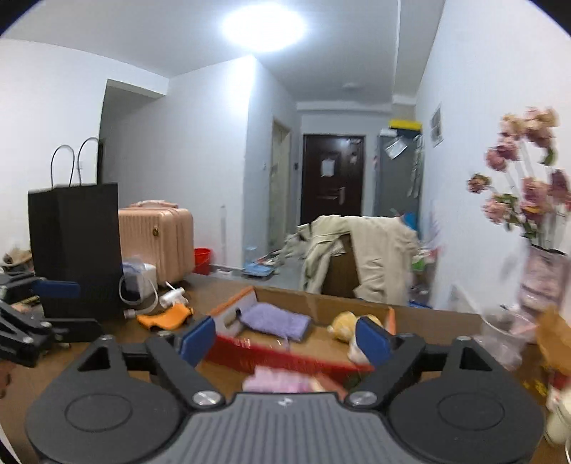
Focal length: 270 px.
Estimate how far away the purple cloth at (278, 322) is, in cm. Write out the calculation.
True size ≈ 14.5 cm
Edges: (242, 310), (305, 331)
Size in pixels = sqrt((305 - 242)^2 + (331 - 310)^2) = 66 px
Distance from the camera = focal length * true size / size in pixels = 270 * 14.5 / 66 = 59.3 cm
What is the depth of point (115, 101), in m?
3.09
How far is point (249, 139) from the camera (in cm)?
281.5
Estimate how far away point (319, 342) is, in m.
0.51
